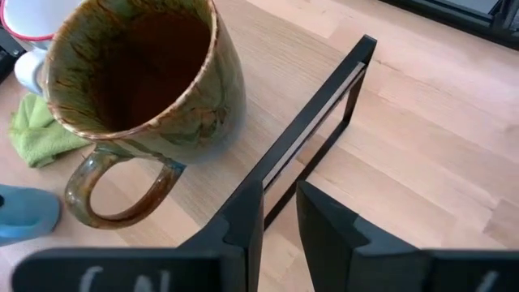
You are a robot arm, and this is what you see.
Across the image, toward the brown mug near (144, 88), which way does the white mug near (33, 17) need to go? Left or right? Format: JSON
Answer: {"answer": "right"}
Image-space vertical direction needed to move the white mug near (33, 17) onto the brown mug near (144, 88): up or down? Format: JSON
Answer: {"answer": "down"}
